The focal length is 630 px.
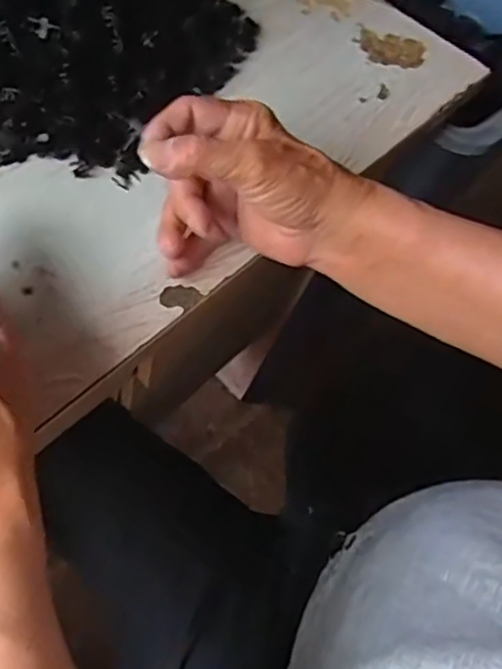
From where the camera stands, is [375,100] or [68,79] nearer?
[68,79]

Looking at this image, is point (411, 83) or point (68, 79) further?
point (411, 83)

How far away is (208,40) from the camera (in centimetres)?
49.4

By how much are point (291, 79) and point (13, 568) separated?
0.41 m

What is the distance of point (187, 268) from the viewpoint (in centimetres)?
40.1

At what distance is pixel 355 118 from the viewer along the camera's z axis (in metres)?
0.50

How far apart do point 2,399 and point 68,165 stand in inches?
8.06

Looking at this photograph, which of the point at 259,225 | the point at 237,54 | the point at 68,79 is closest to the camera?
the point at 259,225

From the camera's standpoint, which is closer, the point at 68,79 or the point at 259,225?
the point at 259,225

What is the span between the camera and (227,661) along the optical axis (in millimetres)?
476

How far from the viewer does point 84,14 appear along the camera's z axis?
42.8 cm

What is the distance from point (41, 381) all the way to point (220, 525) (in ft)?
0.87

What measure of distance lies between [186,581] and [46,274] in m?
0.27

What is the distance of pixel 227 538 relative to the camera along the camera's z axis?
55.6 cm

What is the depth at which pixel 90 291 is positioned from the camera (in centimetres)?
40.0

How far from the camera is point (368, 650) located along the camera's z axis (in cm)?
35.9

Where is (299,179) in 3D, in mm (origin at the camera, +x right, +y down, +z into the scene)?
(24, -87, 359)

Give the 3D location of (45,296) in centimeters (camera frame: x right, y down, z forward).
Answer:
(-13.2, -2.5, 38.7)

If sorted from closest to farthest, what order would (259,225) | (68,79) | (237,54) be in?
1. (259,225)
2. (68,79)
3. (237,54)

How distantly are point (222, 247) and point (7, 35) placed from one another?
21.7 centimetres

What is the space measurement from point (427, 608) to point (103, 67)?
15.42 inches

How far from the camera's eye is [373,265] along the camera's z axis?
384 millimetres

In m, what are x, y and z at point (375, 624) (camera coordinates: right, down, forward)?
(0.062, 0.155, 0.373)
